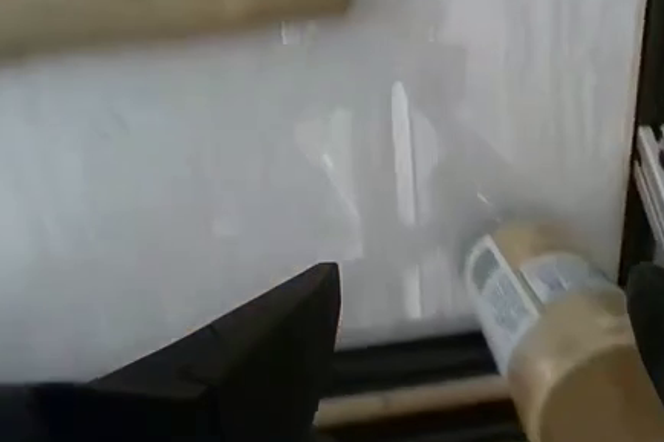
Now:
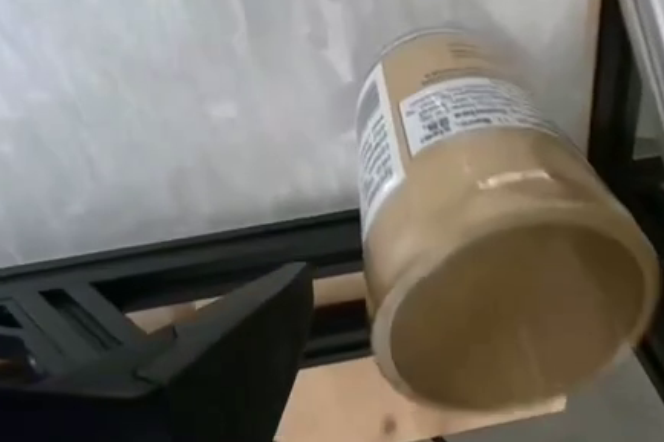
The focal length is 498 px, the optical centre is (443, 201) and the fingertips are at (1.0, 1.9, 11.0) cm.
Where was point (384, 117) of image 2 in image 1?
[508, 276]
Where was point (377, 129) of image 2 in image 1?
[503, 282]
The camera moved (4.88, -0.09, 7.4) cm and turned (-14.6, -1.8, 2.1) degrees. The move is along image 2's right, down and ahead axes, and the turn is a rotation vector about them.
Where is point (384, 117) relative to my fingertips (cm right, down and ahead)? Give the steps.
Same point in image 1: (508, 276)
Lens distortion: small
Without the rotation = (508, 276) rotated by (14.6, 1.8, -2.1) degrees = (524, 146)
Shift in x = 524 - 384 = 140 px
Pixels from centre = 524 - 443 = 81 px
Depth = (focal length * move right - pixels from centre * move ahead) / shift = (498 * 4.88 - 81 * 7.4) / 140 = (2430.24 - 599.4) / 140 = 1830.84 / 140 = 13.1 cm
Right of the camera = (x - centre x) * depth / focal length = (384 - 443) * 13.1 / 498 = -1.6 cm
Down from the camera = (y - centre y) * depth / focal length = (117 - 201) * 13.1 / 498 = -2.2 cm
From the fingertips = (right, down, depth) - fingertips = (-1.6, -2.2, 13.1) - (1.0, 1.9, 11.0) = (-2.6, -4.1, 2.1) cm
Would the fingertips close on that exact spot? no
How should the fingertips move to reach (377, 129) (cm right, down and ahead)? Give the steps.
Same point in image 1: (503, 282)
Lens distortion: small
Without the rotation = (503, 282) rotated by (14.6, 1.8, -2.1) degrees = (519, 152)
Shift in x = 519 - 377 = 142 px
Pixels from centre = 519 - 443 = 76 px
Depth = (focal length * move right - pixels from centre * move ahead) / shift = (498 * 4.88 - 76 * 7.4) / 142 = (2430.24 - 562.4) / 142 = 1867.84 / 142 = 13.2 cm
Right of the camera = (x - centre x) * depth / focal length = (377 - 443) * 13.2 / 498 = -1.7 cm
Down from the camera = (y - centre y) * depth / focal length = (129 - 201) * 13.2 / 498 = -1.9 cm
From the fingertips = (right, down, depth) - fingertips = (-1.7, -1.9, 13.2) - (1.0, 1.9, 11.0) = (-2.7, -3.8, 2.2) cm
Would the fingertips close on that exact spot? no
